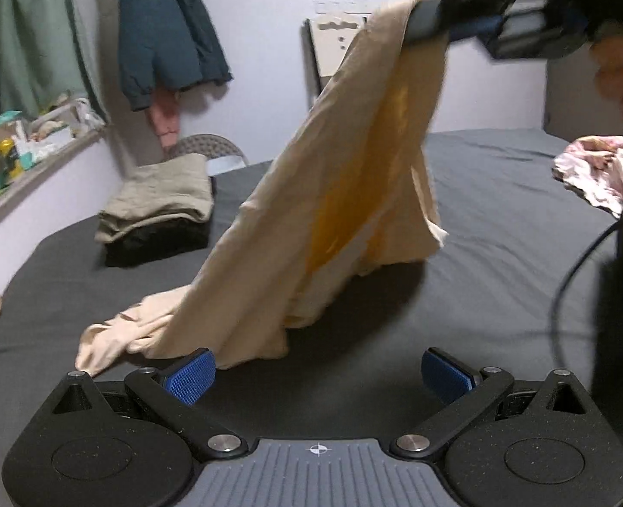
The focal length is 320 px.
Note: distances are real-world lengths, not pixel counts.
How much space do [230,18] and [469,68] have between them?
1559 mm

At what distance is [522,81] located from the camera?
1876mm

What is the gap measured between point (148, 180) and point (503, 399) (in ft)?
1.831

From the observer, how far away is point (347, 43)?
1462 mm

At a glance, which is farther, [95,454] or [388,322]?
[388,322]

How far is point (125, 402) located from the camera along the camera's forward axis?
79 mm

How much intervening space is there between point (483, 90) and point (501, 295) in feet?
7.392

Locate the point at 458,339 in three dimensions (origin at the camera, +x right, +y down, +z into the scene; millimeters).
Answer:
(129, 74, 255)

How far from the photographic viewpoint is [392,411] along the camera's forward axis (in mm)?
212

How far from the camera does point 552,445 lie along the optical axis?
0.148ft

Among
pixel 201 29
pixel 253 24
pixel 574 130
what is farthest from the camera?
pixel 574 130

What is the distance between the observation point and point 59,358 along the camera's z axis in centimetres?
27.2

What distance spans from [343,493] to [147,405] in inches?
2.27

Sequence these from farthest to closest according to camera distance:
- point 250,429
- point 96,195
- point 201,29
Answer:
point 201,29 > point 96,195 > point 250,429

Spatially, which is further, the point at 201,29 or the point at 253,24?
the point at 253,24

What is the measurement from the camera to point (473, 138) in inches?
27.30

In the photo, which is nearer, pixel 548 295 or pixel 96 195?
pixel 548 295

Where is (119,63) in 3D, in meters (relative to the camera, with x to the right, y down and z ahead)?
(-0.709, -0.713, 0.877)

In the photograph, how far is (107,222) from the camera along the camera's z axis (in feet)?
1.239

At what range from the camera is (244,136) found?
1.678m

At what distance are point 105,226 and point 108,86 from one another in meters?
1.261

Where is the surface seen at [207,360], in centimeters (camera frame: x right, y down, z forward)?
(-4.4, 4.4, 12.5)

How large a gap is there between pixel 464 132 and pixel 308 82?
3.779ft
